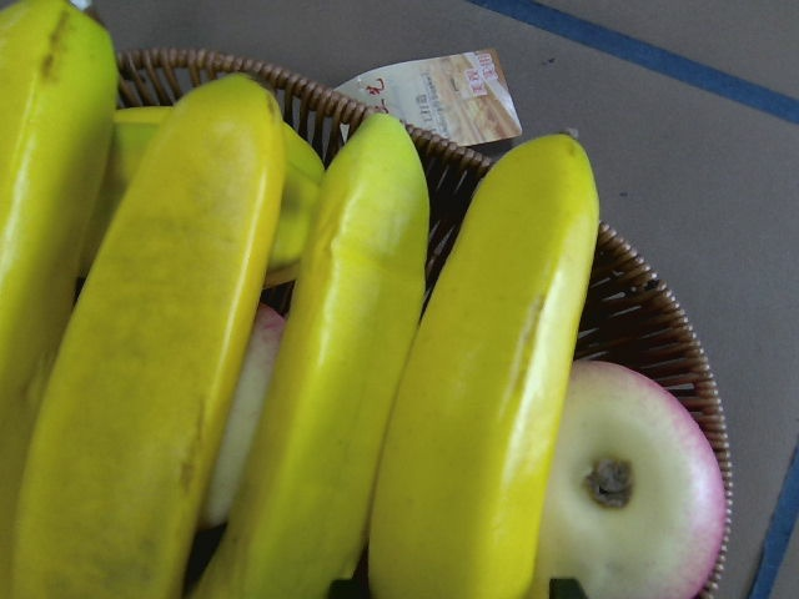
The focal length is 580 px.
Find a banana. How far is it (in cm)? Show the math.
Location: (472, 427)
Opposite edges: (409, 355), (565, 384)
Size in the image = sqrt((565 - 409)^2 + (384 - 355)^2) = 159 px
True size ≈ 3.9 cm
Depth = focal length * true size / size in the image = 580 * 3.9 / 159 = 14.2 cm
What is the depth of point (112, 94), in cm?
15.2
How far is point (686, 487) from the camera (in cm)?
15.4
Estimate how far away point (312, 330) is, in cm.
14.3
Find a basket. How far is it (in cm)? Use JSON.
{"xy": [633, 325], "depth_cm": 20.7}
